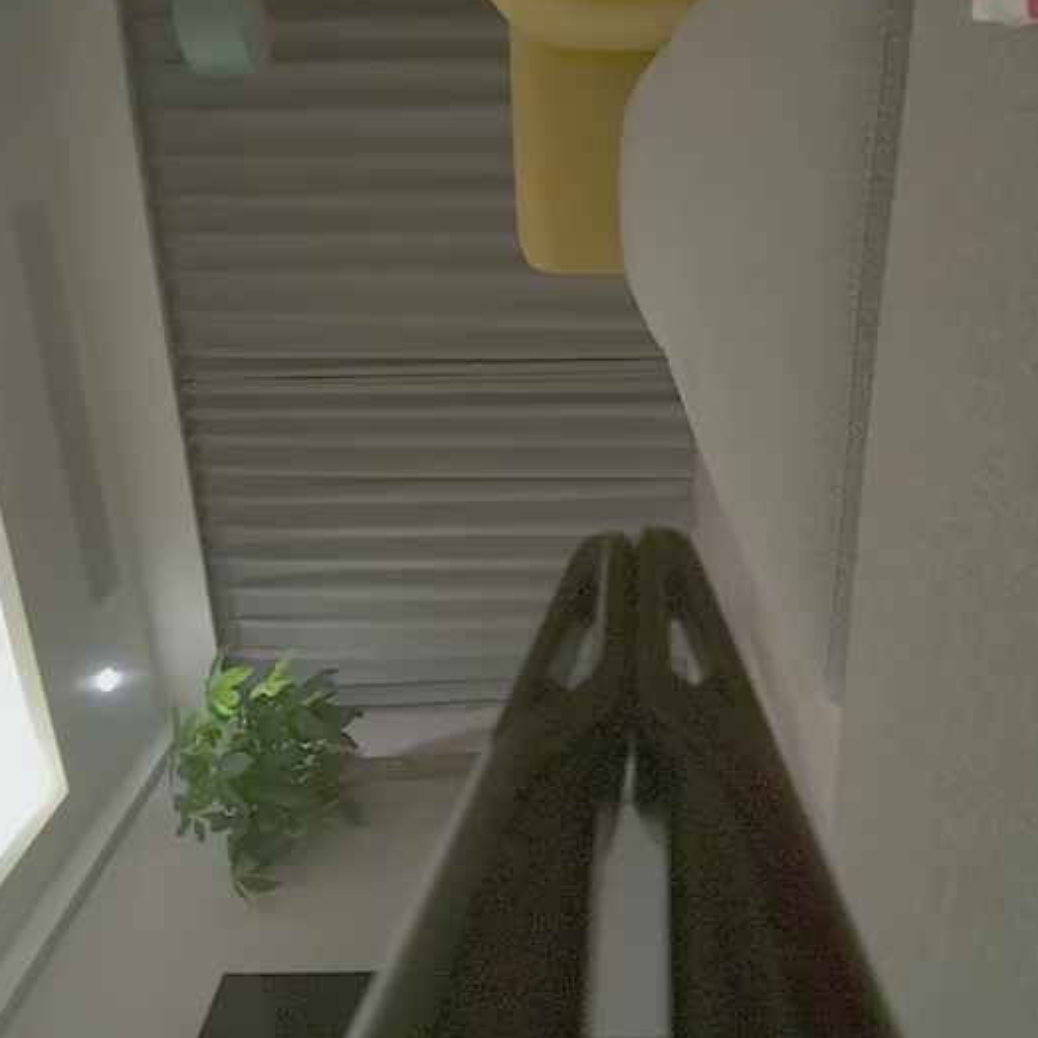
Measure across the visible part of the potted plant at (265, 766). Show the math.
True size ≈ 74.7 cm
Endpoints: (265, 674), (265, 890)
Size in pixels = 890 - 674 = 216 px
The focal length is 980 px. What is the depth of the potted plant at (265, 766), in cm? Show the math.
Depth = focal length × true size / size in pixels = 980 × 74.7 / 216 = 338.9 cm
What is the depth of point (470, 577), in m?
4.136
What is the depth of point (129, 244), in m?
3.557
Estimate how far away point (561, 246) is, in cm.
290.3
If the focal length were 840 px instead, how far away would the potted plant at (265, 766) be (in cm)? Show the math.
Depth = focal length × true size / size in pixels = 840 × 74.7 / 216 = 290.5 cm
